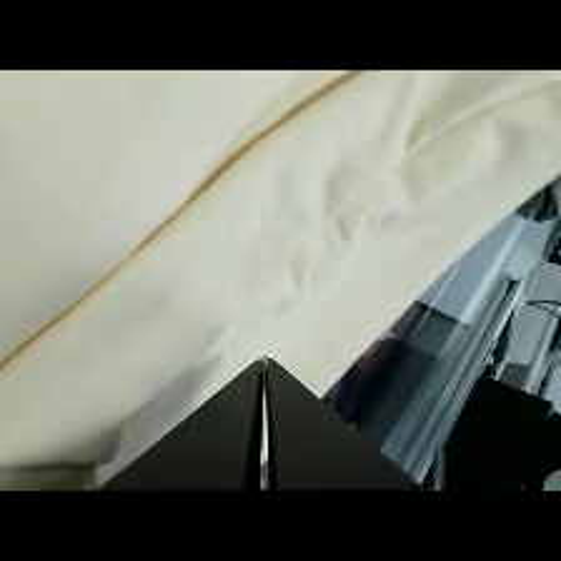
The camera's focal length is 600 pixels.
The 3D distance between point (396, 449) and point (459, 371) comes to 143 mm.
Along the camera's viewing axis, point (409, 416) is 493 mm out.
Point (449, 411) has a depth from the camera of 571 mm.
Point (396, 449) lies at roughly 497 mm from the camera.
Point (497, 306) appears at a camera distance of 660 mm.
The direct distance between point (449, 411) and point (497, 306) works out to 155 mm.
